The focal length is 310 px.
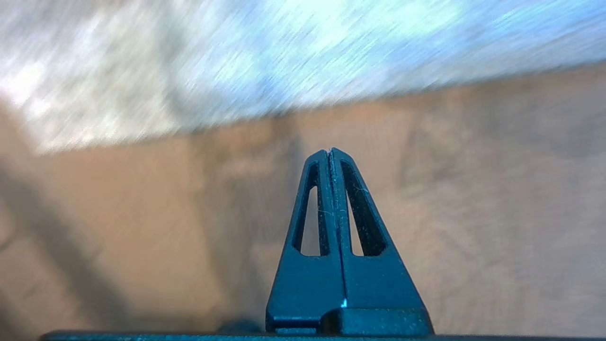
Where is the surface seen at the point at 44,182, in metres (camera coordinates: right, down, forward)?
(-0.376, 0.013, 0.441)

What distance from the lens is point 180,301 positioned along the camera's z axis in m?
0.510

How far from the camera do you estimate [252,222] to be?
385 mm

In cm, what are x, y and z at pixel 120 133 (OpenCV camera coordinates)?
(-21.5, -4.7, 35.7)

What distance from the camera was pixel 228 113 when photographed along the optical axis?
1.021ft

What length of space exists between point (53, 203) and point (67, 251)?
104mm

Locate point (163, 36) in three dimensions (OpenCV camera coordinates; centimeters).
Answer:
(-13.2, -12.9, 28.5)

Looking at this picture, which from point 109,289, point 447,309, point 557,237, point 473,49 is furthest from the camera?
point 109,289

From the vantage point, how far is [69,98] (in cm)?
34.9

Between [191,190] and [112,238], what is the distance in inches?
7.64

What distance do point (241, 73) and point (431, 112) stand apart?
0.581ft

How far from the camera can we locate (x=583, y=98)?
0.772 feet

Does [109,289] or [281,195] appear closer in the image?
[281,195]

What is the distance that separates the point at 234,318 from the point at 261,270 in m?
0.135

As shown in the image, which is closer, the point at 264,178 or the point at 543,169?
the point at 543,169

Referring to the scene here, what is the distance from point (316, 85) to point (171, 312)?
18.85 inches

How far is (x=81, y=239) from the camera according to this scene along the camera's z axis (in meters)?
0.489

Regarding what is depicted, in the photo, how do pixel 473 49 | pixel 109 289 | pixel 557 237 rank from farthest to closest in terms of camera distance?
pixel 109 289 → pixel 557 237 → pixel 473 49

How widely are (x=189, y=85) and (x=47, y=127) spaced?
22.4cm

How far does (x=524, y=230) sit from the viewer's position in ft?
0.980

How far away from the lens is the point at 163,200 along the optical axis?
0.404m

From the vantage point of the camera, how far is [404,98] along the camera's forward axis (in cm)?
26.9

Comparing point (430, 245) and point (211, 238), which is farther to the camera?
point (211, 238)
